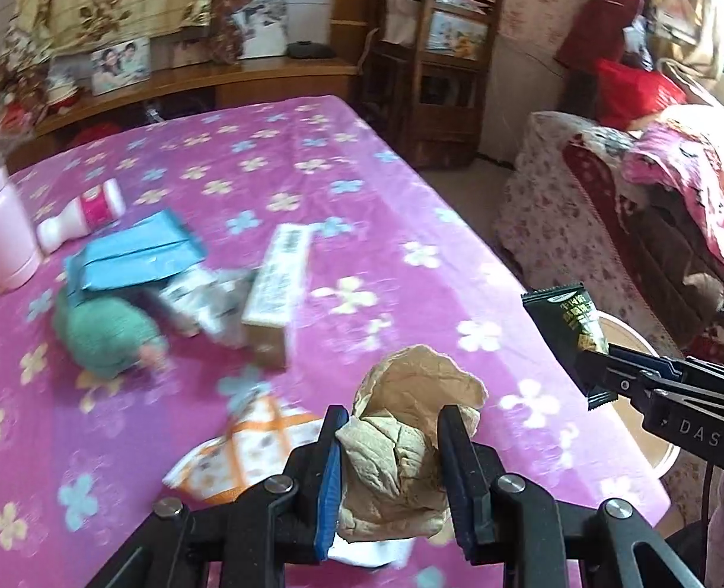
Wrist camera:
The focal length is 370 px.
- Is the point at (632,179) farther from the camera than the point at (359,26), or is it the other way around?
- That would be the point at (359,26).
- How far is the point at (162,165) to the point at (476,315)? (Unit: inches)
- About 18.8 in, straight-line.
- Who's closer to the camera, the point at (457,31) or the point at (476,315)?
- The point at (476,315) is in front.
- Find the difference in distance from the camera, the point at (296,72) versus the point at (162,165). (Unit: inches)
- The point at (296,72) is 29.3 in farther back.
- Give the depth of the point at (178,393) relative to the camera. (Unit: inches)
- Approximately 8.9 in.
- Compute the norm of the vector from the point at (359,26) to the point at (296,72). (Unit: inches)
- Roughly 19.3 in.
